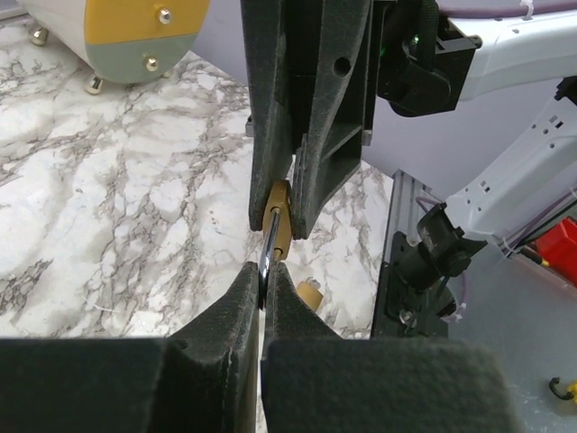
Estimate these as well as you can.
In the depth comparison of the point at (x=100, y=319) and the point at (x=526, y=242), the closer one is the point at (x=100, y=319).
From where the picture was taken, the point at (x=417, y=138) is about 82 centimeters away.
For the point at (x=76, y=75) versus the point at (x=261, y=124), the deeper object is the point at (x=76, y=75).
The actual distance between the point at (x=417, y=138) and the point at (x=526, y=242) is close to 34 centimeters.
